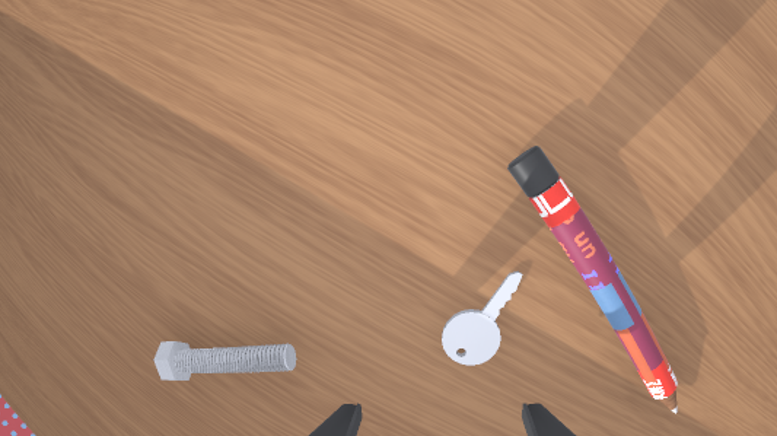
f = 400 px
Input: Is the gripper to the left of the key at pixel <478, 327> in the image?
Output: yes
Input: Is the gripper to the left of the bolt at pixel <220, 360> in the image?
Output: no
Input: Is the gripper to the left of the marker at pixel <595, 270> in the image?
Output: yes
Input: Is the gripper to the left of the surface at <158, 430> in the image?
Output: no
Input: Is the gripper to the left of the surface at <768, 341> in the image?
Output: yes
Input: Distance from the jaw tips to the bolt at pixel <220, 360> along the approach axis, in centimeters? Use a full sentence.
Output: Projected onto the approach axis, the distance from the fingertips to the bolt at pixel <220, 360> comes to 1.0cm.
